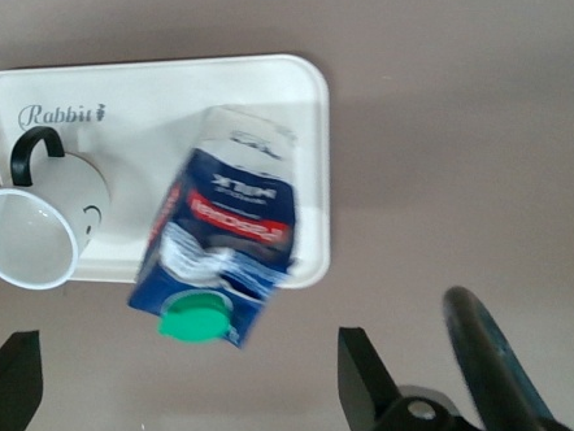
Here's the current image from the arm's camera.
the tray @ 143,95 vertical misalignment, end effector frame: up: 7.8 cm
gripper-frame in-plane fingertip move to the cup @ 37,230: left: 15.1 cm and down: 4.1 cm
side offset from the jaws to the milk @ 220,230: right: 1.0 cm
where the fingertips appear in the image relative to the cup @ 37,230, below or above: below
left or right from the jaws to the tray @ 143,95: left
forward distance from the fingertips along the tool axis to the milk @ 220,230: 8.7 cm
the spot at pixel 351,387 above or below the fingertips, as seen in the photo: below
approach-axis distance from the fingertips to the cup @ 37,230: 28.0 cm
